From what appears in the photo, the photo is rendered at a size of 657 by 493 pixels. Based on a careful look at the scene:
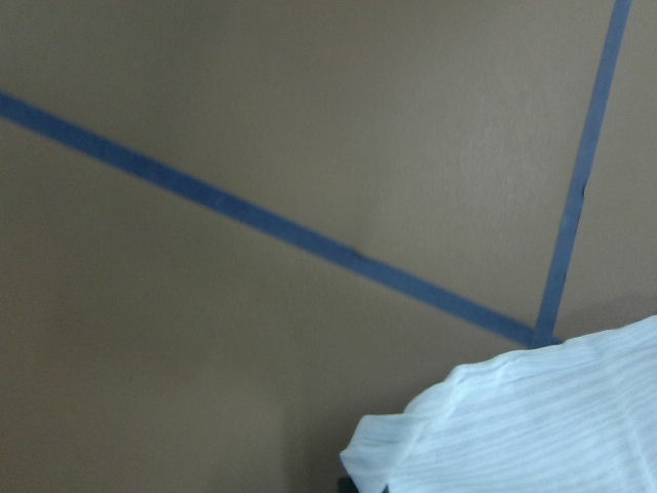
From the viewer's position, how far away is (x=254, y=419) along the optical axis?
19.7 cm

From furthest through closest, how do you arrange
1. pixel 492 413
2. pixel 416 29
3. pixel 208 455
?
pixel 416 29
pixel 492 413
pixel 208 455

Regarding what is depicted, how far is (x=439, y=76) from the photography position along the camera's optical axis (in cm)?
24.2

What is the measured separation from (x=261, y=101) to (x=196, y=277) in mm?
86

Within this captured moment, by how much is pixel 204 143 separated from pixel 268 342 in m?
0.09

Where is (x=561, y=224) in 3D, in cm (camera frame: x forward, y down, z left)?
(24.1, -1.3, -11.7)

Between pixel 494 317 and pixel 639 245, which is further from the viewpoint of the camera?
pixel 639 245

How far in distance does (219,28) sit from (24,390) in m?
0.18

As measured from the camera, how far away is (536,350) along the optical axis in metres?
0.22

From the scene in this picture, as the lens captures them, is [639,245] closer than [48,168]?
No

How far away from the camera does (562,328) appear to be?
0.755 ft

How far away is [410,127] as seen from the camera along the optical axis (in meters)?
0.23

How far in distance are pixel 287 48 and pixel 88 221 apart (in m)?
0.12

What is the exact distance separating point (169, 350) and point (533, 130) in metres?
0.21

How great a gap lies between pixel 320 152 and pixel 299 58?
0.05 metres

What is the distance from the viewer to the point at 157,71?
0.698 ft

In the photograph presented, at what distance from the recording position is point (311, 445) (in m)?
0.20

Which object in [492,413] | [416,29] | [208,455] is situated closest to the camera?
[208,455]

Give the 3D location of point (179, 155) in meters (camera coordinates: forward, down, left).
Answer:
(0.207, -0.041, 0.065)

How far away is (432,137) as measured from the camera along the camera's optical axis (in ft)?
0.77

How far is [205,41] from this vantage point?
0.22 meters

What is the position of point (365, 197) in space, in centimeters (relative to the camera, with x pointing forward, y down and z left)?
(22.0, -2.4, -1.7)

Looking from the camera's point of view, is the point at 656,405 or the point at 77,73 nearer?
the point at 77,73
